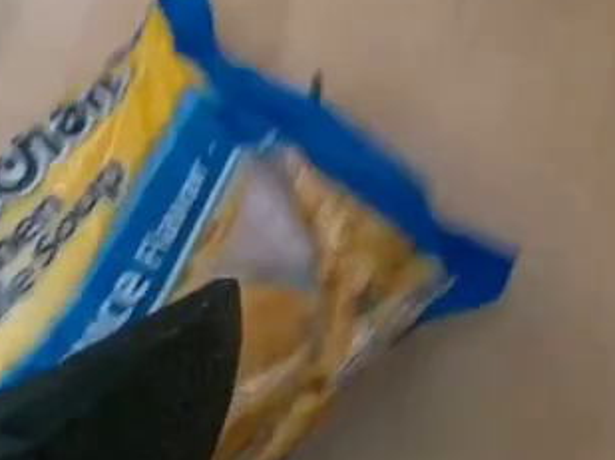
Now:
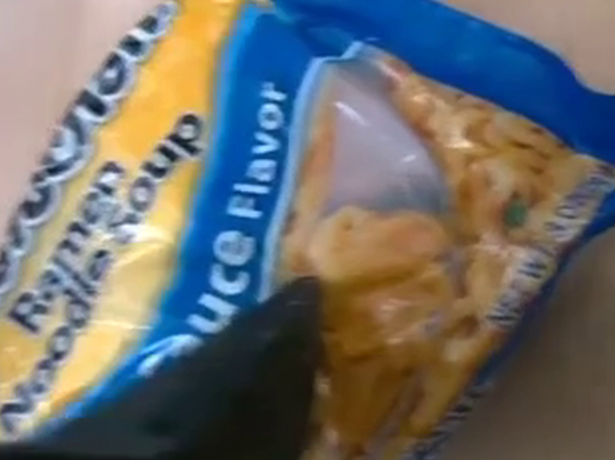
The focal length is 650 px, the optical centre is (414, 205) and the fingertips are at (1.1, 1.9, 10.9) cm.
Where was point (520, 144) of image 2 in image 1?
[382, 244]
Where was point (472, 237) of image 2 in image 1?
[330, 315]
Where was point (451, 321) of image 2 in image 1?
[304, 379]
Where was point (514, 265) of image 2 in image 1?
[359, 342]
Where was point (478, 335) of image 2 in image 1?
[322, 395]
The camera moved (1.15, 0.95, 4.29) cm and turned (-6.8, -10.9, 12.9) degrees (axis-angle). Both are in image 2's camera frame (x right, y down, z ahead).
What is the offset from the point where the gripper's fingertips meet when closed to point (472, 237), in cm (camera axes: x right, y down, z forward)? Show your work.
Match in image 1: (330, 315)
Lens distortion: small
Corrected for the turn = (330, 315) rotated by (6.8, 10.9, -12.9) degrees = (471, 239)
Disparity in y = 239 - 237 = 2 px, too small to triangulate
Depth by eye ~ 9.4 cm
Right of the camera = (x - centre x) * depth / focal length = (472 - 414) * 9.4 / 650 = 0.8 cm
Down from the camera = (y - centre y) * depth / focal length = (237 - 205) * 9.4 / 650 = 0.5 cm
Offset = (right, down, depth) - fingertips = (0.8, 0.5, 9.4) - (1.1, 1.9, 10.9) = (-0.3, -1.4, -1.5) cm
Between the fingers? no
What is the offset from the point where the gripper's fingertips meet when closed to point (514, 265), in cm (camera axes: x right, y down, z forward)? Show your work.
Match in image 1: (359, 342)
Lens distortion: too large to triangulate
Depth by eye ~ 9.3 cm
Right of the camera = (x - centre x) * depth / focal length = (514 - 414) * 9.3 / 650 = 1.4 cm
Down from the camera = (y - centre y) * depth / focal length = (265 - 205) * 9.3 / 650 = 0.9 cm
Offset = (right, down, depth) - fingertips = (1.4, 0.9, 9.3) - (1.1, 1.9, 10.9) = (0.3, -1.0, -1.6) cm
Between the fingers? maybe
